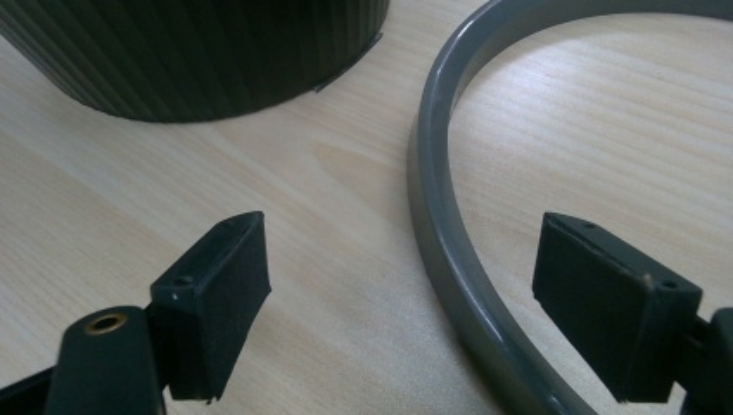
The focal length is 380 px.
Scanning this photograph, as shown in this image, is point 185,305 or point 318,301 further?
point 318,301

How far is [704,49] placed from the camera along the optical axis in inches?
7.22

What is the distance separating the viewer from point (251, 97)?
163 millimetres

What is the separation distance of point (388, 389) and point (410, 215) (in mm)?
61

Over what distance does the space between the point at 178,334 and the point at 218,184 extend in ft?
0.322

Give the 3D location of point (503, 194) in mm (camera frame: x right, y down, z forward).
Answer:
(53, -5, 146)

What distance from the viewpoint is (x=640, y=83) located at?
0.173m

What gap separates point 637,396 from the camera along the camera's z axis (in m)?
0.068

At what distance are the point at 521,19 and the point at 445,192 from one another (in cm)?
12.6

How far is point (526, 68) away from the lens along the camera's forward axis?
0.592 ft

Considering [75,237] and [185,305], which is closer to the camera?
[185,305]

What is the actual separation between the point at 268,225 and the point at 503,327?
92mm

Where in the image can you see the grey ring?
(450, 251)

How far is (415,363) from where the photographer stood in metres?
0.116

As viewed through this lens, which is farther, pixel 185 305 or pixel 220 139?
pixel 220 139

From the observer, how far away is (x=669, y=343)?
64 mm

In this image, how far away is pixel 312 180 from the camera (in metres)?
0.152

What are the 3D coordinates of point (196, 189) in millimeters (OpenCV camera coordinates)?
(-69, -8, 152)
